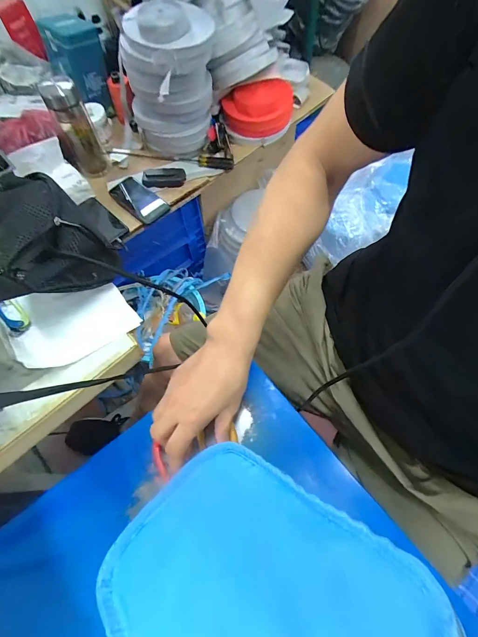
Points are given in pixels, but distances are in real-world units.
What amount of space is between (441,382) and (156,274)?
2.877 ft

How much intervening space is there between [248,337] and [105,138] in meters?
0.839

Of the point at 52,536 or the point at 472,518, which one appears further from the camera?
the point at 52,536

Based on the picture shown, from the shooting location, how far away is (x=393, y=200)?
1018 mm

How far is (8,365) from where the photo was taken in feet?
1.078

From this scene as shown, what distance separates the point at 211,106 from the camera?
909 millimetres

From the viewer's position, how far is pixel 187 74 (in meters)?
0.737

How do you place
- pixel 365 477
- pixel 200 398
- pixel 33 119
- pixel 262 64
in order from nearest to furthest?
pixel 200 398 < pixel 365 477 < pixel 33 119 < pixel 262 64

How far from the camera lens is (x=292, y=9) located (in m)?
1.039

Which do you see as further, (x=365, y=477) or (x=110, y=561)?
(x=365, y=477)

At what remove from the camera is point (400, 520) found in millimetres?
435

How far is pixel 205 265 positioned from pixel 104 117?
0.500m

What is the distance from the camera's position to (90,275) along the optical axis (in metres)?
0.378

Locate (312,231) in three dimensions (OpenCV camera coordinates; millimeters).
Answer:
(83, -98, 367)

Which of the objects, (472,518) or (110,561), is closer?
(110,561)

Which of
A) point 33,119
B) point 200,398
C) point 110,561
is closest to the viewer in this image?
point 110,561

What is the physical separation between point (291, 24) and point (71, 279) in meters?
1.213

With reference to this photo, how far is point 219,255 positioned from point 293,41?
76.3 cm

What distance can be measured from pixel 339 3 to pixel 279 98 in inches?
27.13

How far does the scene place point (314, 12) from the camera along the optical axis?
1.119m

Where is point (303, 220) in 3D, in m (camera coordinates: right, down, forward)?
(0.070, -0.108, 0.357)

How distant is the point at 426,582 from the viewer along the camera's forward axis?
6.44 inches

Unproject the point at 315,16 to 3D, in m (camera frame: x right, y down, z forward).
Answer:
(0.265, -1.051, 1.131)
